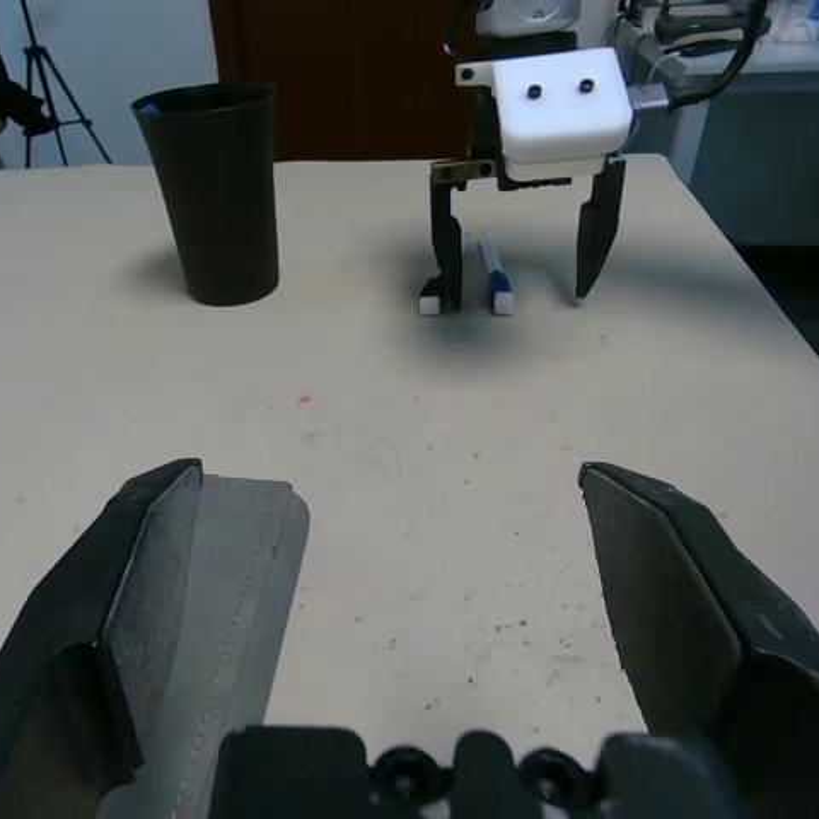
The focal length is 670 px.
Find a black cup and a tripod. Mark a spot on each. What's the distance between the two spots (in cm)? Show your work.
Black cup: at (209, 135), depth ≈ 34.3 cm
Tripod: at (38, 55), depth ≈ 191.8 cm
Gap across the image ≈ 118.3 cm
Depth gap = 191.8 - 34.3 = 157.5 cm
Total distance = √(gap across the image² + depth gap²) = √(118.3² + 157.5²) = 197.0 cm
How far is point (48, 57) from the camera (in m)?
1.946
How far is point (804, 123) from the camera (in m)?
1.710
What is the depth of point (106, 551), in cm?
8.7
